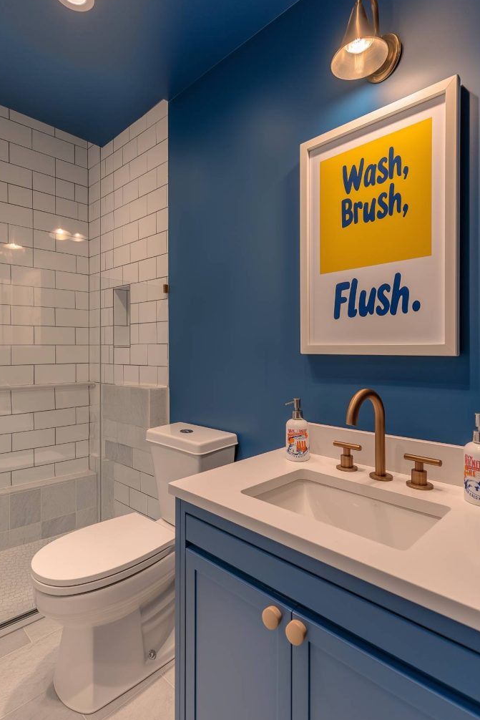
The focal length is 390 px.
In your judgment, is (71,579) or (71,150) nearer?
(71,579)

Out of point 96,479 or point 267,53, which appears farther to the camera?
point 96,479

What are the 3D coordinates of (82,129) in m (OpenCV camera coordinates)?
(-0.95, -1.40, 2.37)

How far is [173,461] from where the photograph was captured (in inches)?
64.4

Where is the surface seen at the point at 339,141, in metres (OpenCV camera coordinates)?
(0.32, -0.70, 1.25)

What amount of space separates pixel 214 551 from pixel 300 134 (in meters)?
1.38

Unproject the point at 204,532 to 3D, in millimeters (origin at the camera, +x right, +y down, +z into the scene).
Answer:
(-91, 436, 985)

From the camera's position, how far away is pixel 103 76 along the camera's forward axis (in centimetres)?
188

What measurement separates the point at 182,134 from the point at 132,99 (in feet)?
1.30

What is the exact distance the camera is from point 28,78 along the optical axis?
1.92 m

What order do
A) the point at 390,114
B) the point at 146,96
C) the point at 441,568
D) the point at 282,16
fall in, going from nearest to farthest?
1. the point at 441,568
2. the point at 390,114
3. the point at 282,16
4. the point at 146,96

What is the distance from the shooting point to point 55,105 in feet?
7.04

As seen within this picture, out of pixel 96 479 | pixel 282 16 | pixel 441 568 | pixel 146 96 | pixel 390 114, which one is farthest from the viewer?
pixel 96 479

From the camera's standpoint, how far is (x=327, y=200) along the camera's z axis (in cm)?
129

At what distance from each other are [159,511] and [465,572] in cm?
161

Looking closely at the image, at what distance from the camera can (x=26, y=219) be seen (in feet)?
7.66

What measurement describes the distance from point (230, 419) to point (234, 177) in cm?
102

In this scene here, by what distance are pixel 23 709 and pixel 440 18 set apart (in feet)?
8.26

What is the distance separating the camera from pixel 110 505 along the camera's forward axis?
2.34 meters

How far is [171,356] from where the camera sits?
2.00 m

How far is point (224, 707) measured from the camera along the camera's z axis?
0.92 metres

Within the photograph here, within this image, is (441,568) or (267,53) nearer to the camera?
(441,568)

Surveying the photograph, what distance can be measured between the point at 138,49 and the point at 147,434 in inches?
65.6
